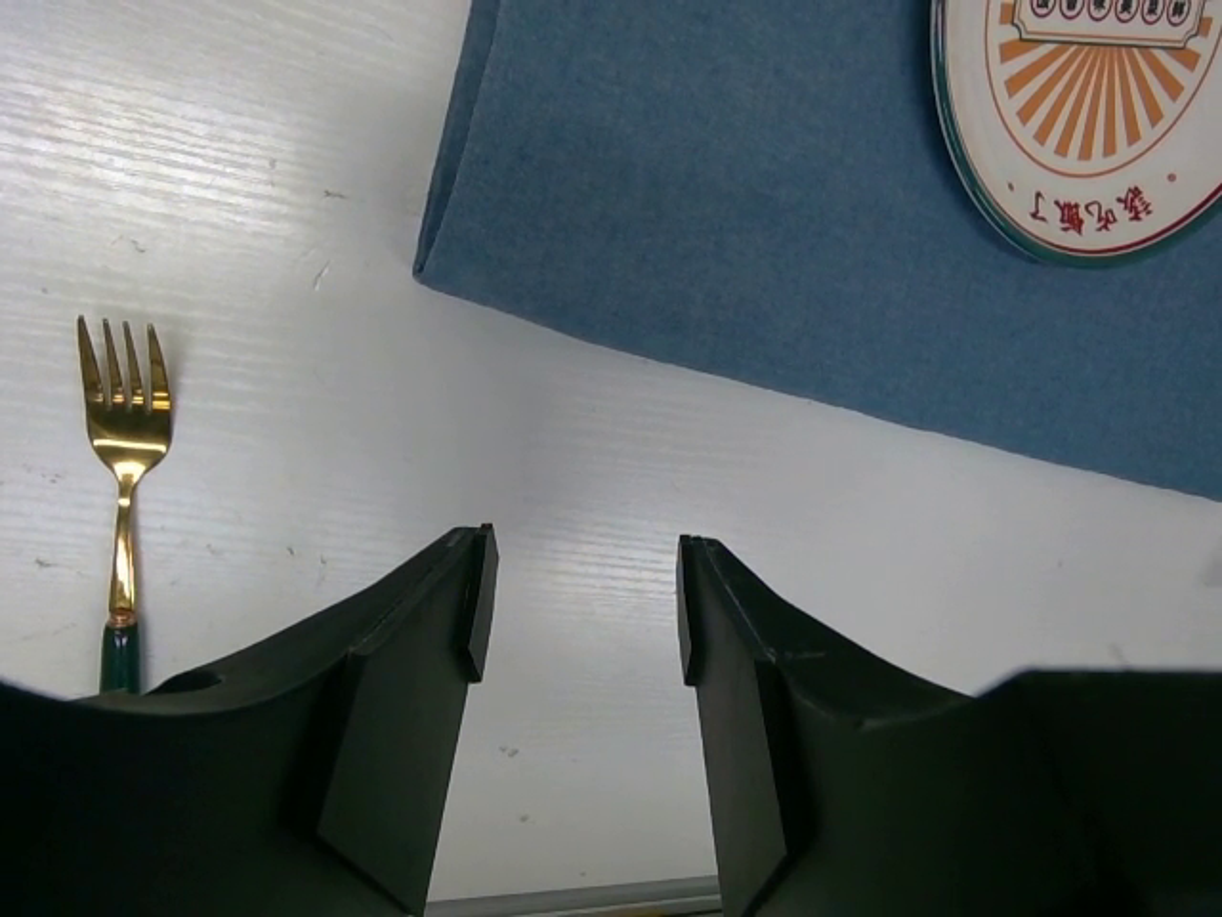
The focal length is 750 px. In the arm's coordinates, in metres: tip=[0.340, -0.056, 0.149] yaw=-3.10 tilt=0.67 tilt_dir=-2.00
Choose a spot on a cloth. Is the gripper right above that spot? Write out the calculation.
Cloth: at (711, 186)
Where the gripper would land: (470, 405)
Offset right in the image ≈ 0.086 m
Offset up in the image ≈ 0.076 m
Image right, in the arm's axes = (cos(yaw), sin(yaw)) = (cos(-3.10), sin(-3.10)) = (-0.999, -0.042)
Image up, in the arm's axes = (-sin(yaw), cos(yaw)) = (0.042, -0.999)
Move = offset right × image right + offset up × image up = 0.086 × (-0.999, -0.042) + 0.076 × (0.042, -0.999) = (-0.083, -0.080) m
Target = tip + move = (0.340, -0.056) + (-0.083, -0.080) = (0.257, -0.136) m
Length of the move = √((-0.083)² + (-0.080)²) = 0.115 m
Lined up (within 0.02 m)? 0.115 ≥ 0.02, so no
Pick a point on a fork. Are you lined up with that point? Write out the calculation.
Fork: at (128, 425)
Where the gripper would land: (470, 405)
Offset right in the image ≈ -0.110 m
Offset up in the image ≈ 0.002 m
Image right, in the arm's axes = (cos(yaw), sin(yaw)) = (cos(-3.10), sin(-3.10)) = (-0.999, -0.042)
Image up, in the arm's axes = (-sin(yaw), cos(yaw)) = (0.042, -0.999)
Move = offset right × image right + offset up × image up = -0.110 × (-0.999, -0.042) + 0.002 × (0.042, -0.999) = (0.110, 0.003) m
Target = tip + move = (0.340, -0.056) + (0.110, 0.003) = (0.450, -0.053) m
Length of the move = √(0.110² + 0.003²) = 0.110 m
Lined up (within 0.02 m)? 0.110 ≥ 0.02, so no
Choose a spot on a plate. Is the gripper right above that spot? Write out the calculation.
Plate: at (1079, 106)
Where the gripper would land: (470, 405)
Offset right in the image ≈ 0.253 m
Offset up in the image ≈ 0.113 m
Image right, in the arm's axes = (cos(yaw), sin(yaw)) = (cos(-3.10), sin(-3.10)) = (-0.999, -0.042)
Image up, in the arm's axes = (-sin(yaw), cos(yaw)) = (0.042, -0.999)
Move = offset right × image right + offset up × image up = 0.253 × (-0.999, -0.042) + 0.113 × (0.042, -0.999) = (-0.248, -0.124) m
Target = tip + move = (0.340, -0.056) + (-0.248, -0.124) = (0.092, -0.180) m
Length of the move = √((-0.248)² + (-0.124)²) = 0.277 m
Lined up (within 0.02 m)? 0.277 ≥ 0.02, so no
